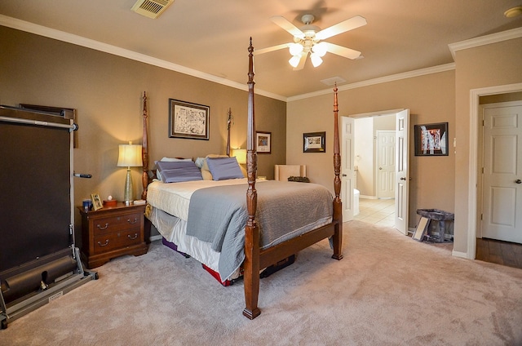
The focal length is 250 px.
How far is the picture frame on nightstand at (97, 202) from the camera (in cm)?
294.3
